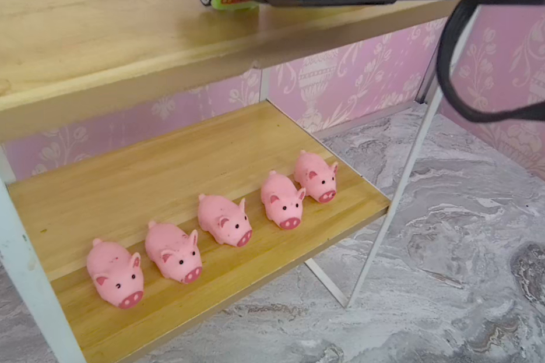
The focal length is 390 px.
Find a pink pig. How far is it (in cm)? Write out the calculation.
Pixel: (115, 271)
Edge pixels: (86, 262), (142, 284)
Span in pixels = √((142 - 86)² + (284 - 262)²) = 60 px
Physical span ≈ 4.1 cm
Distance = focal length × physical span / span in pixels = 390 × 4.1 / 60 = 26.6 cm
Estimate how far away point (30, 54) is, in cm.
14.7
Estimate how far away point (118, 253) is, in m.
0.274
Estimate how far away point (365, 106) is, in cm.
79.0
